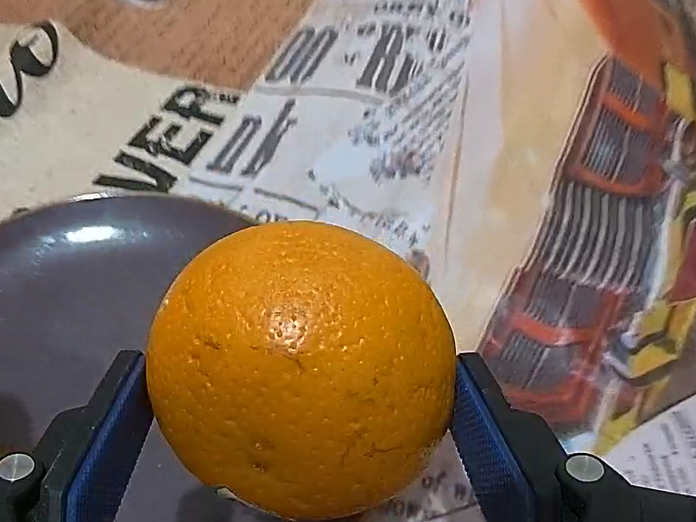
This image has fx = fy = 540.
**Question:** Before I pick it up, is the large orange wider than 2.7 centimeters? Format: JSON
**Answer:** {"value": true}

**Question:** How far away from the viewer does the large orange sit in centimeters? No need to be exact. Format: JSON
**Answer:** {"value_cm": 9}

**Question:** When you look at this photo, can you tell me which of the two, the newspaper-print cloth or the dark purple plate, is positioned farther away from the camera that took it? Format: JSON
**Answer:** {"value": "newspaper-print cloth"}

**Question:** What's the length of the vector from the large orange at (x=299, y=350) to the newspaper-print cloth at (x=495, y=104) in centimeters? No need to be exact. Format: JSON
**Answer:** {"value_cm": 21}

